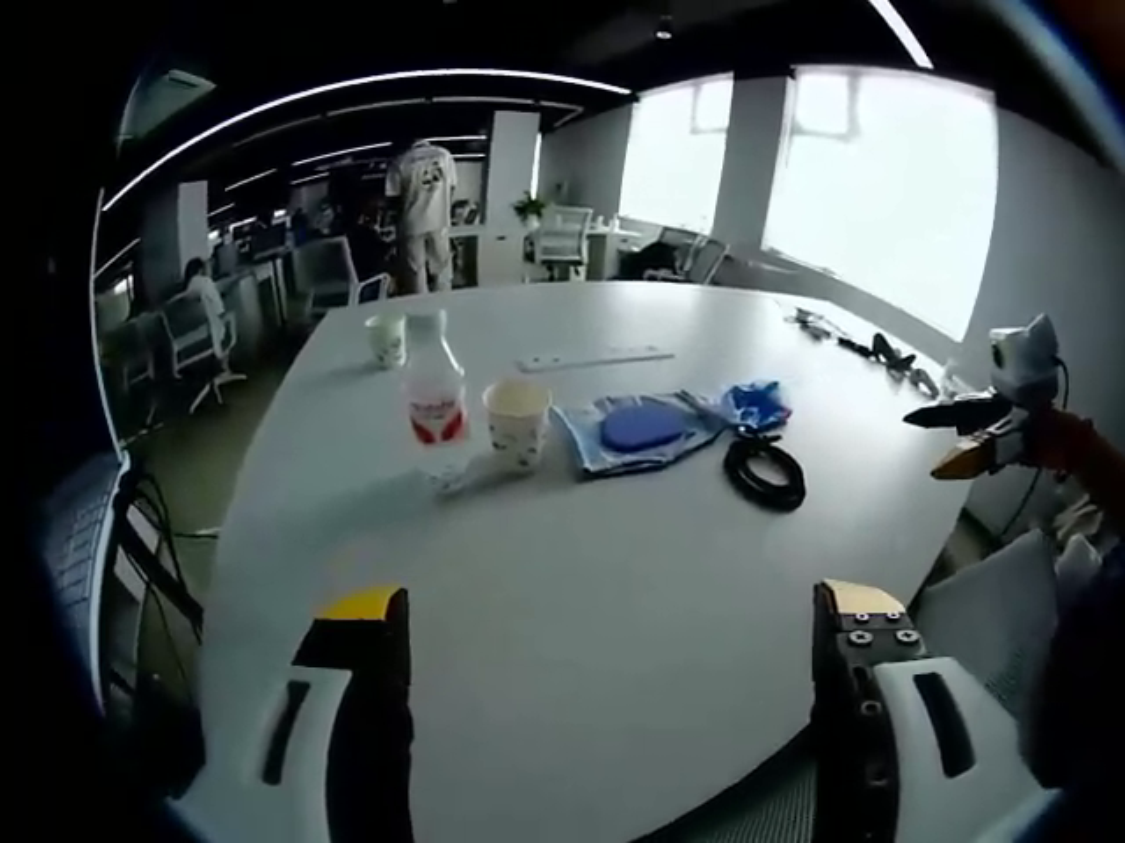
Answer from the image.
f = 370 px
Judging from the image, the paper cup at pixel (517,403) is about 9.5 centimeters long.
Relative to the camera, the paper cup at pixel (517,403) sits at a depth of 38.1 centimeters.
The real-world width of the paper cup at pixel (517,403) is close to 5.5 centimeters.
